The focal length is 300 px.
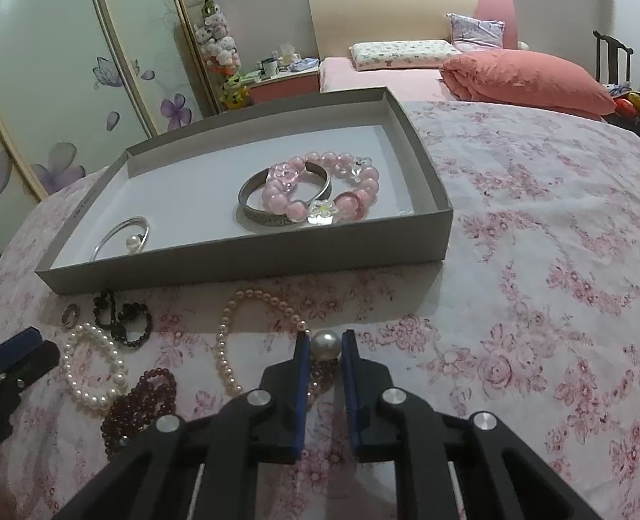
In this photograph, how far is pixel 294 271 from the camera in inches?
6.33

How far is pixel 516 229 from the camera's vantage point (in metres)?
0.16

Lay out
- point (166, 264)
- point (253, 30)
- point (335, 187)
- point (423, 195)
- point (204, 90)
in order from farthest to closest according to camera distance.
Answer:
point (204, 90)
point (253, 30)
point (335, 187)
point (423, 195)
point (166, 264)

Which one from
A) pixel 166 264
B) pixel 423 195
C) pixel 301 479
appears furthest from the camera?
pixel 423 195

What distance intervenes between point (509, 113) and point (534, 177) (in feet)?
0.50

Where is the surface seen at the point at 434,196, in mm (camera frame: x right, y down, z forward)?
(63, -36, 154)

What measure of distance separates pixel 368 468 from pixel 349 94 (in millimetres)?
307

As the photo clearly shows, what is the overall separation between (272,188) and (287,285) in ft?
0.22

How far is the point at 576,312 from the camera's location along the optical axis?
0.11 m

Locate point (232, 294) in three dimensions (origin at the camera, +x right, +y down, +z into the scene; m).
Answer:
(-0.050, 0.019, 0.164)

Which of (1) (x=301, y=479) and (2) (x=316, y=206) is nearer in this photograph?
(1) (x=301, y=479)

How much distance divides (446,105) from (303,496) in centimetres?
37.8

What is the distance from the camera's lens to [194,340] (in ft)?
0.48

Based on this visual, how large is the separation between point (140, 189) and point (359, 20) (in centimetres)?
200.6

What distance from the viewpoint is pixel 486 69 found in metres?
0.78

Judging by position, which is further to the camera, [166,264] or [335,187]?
[335,187]

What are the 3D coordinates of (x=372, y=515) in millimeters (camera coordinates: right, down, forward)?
(19, 96, 80)

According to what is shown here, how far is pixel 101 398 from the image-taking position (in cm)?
12.7

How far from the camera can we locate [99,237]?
24.3cm

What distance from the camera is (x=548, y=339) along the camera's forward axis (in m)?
0.11

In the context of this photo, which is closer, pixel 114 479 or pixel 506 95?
pixel 114 479

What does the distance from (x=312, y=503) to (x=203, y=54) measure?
2278mm

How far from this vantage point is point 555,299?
12.1cm
